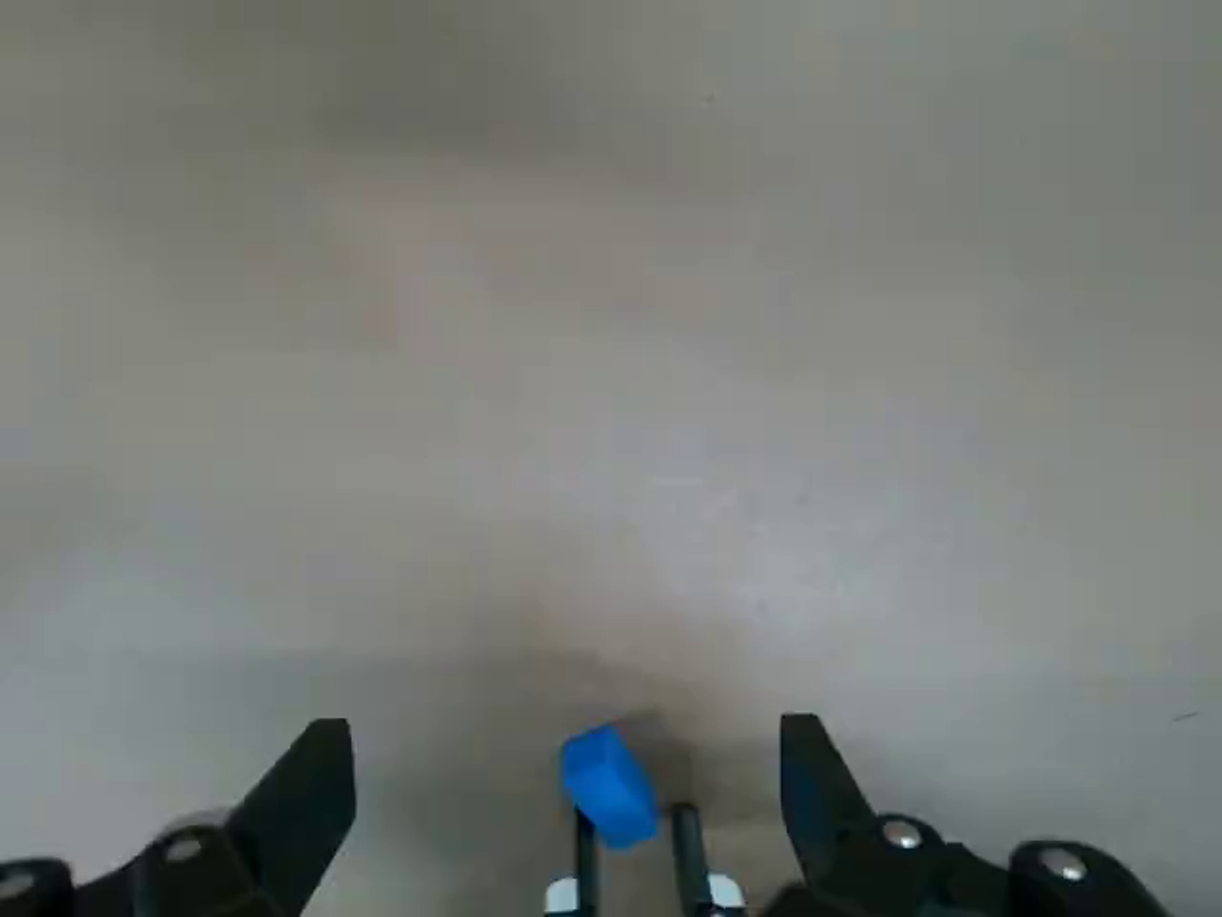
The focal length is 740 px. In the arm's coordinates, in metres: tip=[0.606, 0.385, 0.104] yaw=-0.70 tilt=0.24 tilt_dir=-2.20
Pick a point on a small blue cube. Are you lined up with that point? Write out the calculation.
Small blue cube: at (604, 778)
Spot straight below the gripper: (583, 521)
Offset right in the image ≈ 0.006 m
Offset up in the image ≈ -0.086 m
Image right, in the arm's axes = (cos(yaw), sin(yaw)) = (cos(-0.70), sin(-0.70)) = (0.765, -0.644)
Image up, in the arm's axes = (-sin(yaw), cos(yaw)) = (0.644, 0.765)
Move = offset right · image right + offset up · image up = 0.006 · (0.765, -0.644) + (-0.086) · (0.644, 0.765) = (-0.051, -0.070) m
New position = tip + move = (0.606, 0.385) + (-0.051, -0.070) = (0.555, 0.315) m
Distance to move = √((-0.051)² + (-0.070)²) = 0.087 m
Lined up (within 0.02 m)? 0.087 ≥ 0.02, so no
